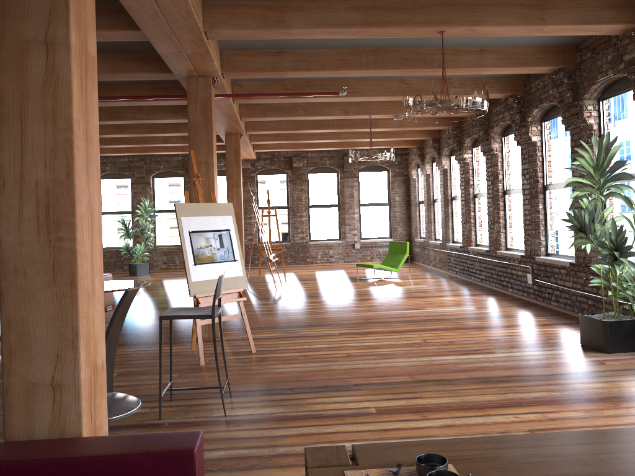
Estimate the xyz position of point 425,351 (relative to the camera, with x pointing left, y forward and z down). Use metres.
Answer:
(-1.07, 5.47, 1.39)

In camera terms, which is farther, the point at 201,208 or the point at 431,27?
the point at 201,208

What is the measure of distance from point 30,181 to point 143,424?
2.30 m

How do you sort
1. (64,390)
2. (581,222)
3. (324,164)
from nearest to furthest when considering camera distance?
(64,390), (581,222), (324,164)

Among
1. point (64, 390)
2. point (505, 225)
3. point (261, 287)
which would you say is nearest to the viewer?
point (64, 390)

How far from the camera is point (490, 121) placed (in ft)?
31.3

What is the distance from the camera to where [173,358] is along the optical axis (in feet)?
18.2

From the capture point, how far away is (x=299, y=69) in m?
6.55

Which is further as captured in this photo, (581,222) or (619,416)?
(581,222)

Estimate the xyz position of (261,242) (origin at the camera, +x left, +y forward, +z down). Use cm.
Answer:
(140, 1373, 74)

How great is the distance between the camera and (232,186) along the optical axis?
427 inches

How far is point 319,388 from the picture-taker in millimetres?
4396

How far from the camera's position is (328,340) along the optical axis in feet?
20.1

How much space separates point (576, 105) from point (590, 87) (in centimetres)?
34

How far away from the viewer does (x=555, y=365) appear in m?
4.81

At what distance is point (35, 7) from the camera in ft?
6.79

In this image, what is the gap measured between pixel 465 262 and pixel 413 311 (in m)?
3.91

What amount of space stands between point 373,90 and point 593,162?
367 cm

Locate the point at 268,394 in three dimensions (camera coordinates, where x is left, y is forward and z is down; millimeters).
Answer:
(386, 4301, 1425)

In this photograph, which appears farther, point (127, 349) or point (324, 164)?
point (324, 164)

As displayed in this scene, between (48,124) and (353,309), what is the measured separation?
6.46 m

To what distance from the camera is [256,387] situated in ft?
14.8

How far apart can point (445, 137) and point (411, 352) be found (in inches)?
300
